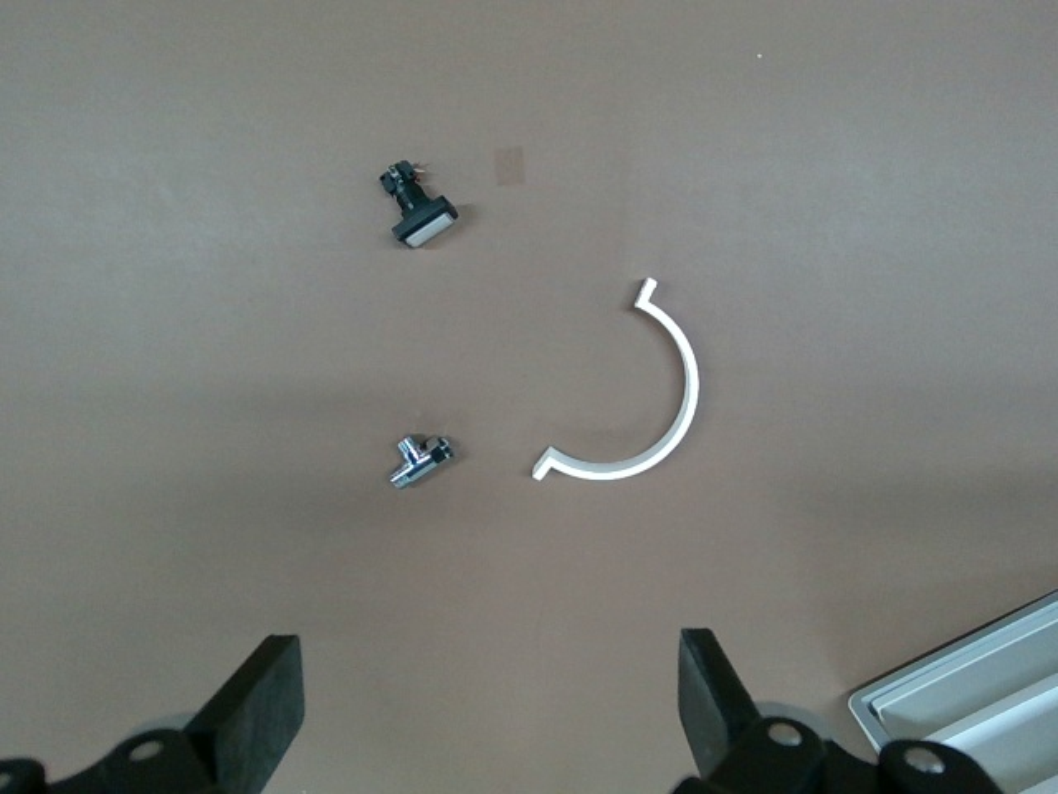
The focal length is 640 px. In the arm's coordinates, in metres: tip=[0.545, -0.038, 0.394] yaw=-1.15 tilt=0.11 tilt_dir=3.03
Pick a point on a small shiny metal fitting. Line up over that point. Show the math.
Small shiny metal fitting: at (422, 460)
Where the gripper would land: (548, 390)
Offset right in the picture ≈ -0.109 m
Offset up in the picture ≈ -0.057 m
Picture right, in the arm's axes = (cos(yaw), sin(yaw)) = (cos(-1.15), sin(-1.15)) = (0.408, -0.913)
Picture up, in the arm's axes = (-sin(yaw), cos(yaw)) = (0.913, 0.408)
Move = offset right × picture right + offset up × picture up = -0.109 × (0.408, -0.913) + (-0.057) × (0.913, 0.408) = (-0.097, 0.076) m
Goal = tip + move = (0.545, -0.038) + (-0.097, 0.076) = (0.448, 0.038) m
Length of the move = √((-0.097)² + 0.076²) = 0.123 m
Lined up to begin with (within 0.02 m)? 0.123 ≥ 0.02, so no
